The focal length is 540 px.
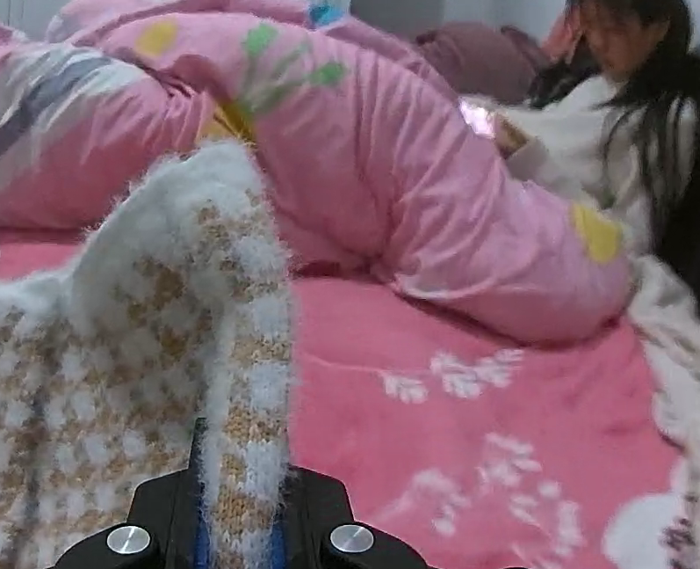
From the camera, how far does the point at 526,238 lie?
1.878 ft

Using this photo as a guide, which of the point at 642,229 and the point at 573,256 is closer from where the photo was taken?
the point at 573,256

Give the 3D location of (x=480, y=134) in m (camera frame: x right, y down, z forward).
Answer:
(0.167, -0.182, 0.640)

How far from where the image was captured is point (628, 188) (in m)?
0.80

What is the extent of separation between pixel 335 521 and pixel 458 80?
3.663 ft

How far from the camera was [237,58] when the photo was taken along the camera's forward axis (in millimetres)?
578

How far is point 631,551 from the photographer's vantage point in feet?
1.07

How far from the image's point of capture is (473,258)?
1.868 ft

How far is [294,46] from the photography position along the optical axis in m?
0.60

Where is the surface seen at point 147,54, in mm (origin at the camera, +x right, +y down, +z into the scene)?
(-237, -288, 590)

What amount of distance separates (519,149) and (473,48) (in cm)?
45.0

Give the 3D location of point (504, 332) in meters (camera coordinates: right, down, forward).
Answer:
(0.170, 0.051, 0.574)

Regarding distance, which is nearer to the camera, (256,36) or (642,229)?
(256,36)

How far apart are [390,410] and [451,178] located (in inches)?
10.85

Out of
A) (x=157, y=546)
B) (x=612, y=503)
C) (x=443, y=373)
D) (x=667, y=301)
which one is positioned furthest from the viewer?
(x=667, y=301)

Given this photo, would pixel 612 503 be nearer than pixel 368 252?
Yes

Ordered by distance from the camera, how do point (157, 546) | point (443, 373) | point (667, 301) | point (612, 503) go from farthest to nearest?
point (667, 301), point (443, 373), point (612, 503), point (157, 546)

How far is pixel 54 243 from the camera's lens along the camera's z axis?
61.1cm

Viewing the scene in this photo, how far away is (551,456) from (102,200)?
0.57 metres

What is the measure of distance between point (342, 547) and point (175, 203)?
0.269 ft

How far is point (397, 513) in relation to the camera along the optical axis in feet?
1.12

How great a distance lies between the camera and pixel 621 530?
1.137 feet

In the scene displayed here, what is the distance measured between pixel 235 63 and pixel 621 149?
24.33 inches
